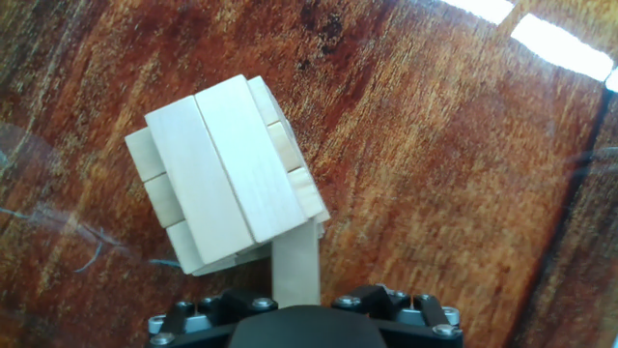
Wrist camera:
From where this photo was taken, how far away is the counter @ (454, 145)? (in centimetres) No need to be exact. Spell it out. Thirty centimetres.
Let me know the depth of the spot at (296, 252). (in centimetres) No need to be exact. Spell it out. Twenty-four centimetres.
how far away is the spot at (307, 175) from the camera in this shot
(in centimetres) No need to be exact. Spell it out. Twenty-two centimetres.
